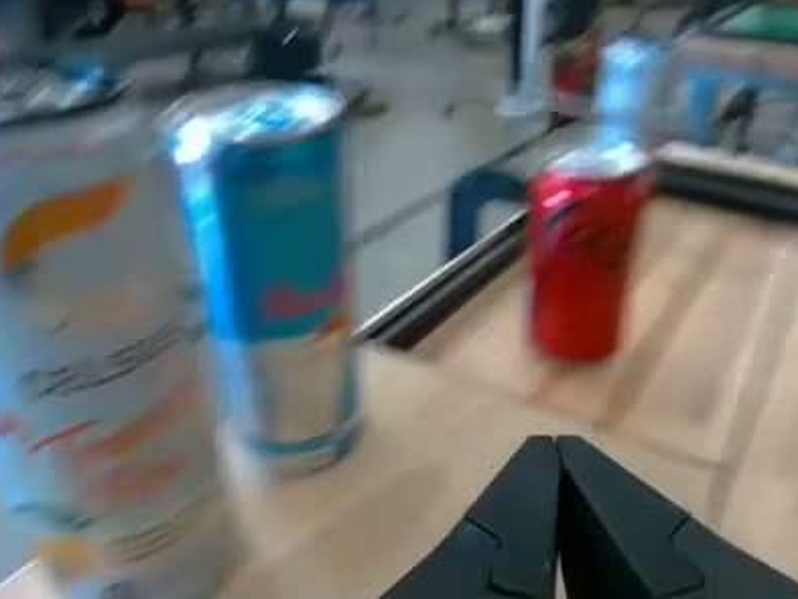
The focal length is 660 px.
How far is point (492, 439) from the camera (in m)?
0.284
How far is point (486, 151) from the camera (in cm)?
353.5
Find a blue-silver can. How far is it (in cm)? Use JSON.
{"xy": [283, 267], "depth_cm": 21.0}
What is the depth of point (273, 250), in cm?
20.6
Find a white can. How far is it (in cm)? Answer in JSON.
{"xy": [37, 348], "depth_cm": 14.2}
